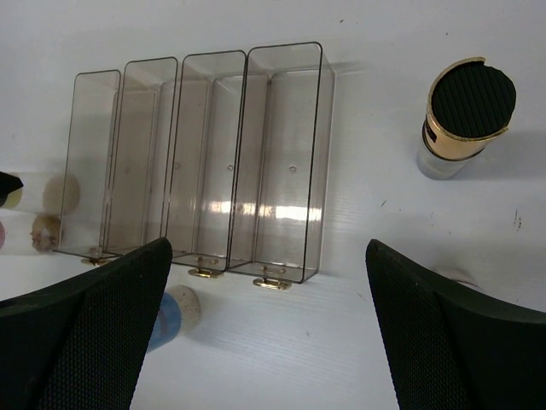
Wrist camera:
In this picture, how far from the camera is the surface at (x=59, y=193)?

Approximately 0.503 metres.

In this picture, how far from the camera is the surface at (x=251, y=111)?

Approximately 0.398 metres.

In this picture, how far from the camera is the surface at (x=491, y=306)?

Approximately 0.076 metres.

In this picture, how far from the camera is the surface at (x=421, y=364)?

Approximately 0.089 metres.

In this picture, how far from the camera is the surface at (x=107, y=123)?

Approximately 0.476 metres.

In this picture, how far from the camera is the surface at (x=26, y=360)?

Approximately 0.065 metres.

Tell me the distance between the camera and the surface at (x=510, y=170).

Approximately 0.303 metres.

I want to know how far the surface at (x=251, y=111) is from the surface at (x=491, y=306).

Approximately 0.358 metres.

